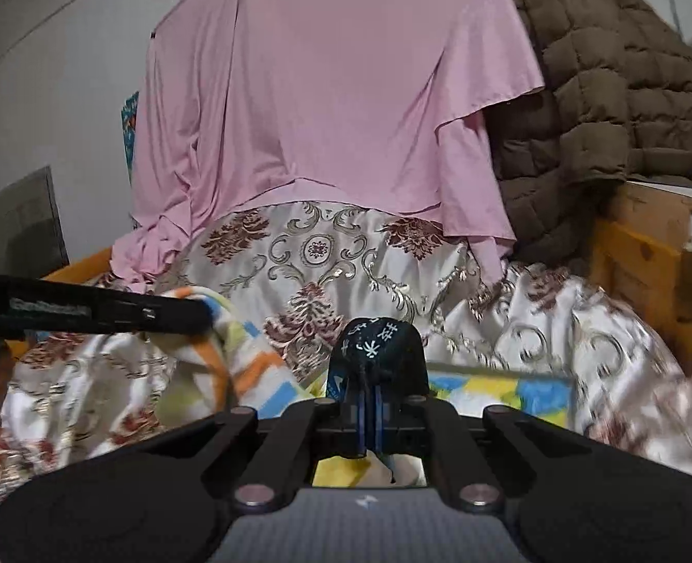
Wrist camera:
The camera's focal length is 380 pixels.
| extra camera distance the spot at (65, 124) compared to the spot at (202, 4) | 208 millimeters |
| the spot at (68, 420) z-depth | 391 millimeters |
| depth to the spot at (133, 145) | 1079 millimeters |
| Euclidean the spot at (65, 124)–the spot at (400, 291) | 1500 millimeters |
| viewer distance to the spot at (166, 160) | 1082 millimeters |
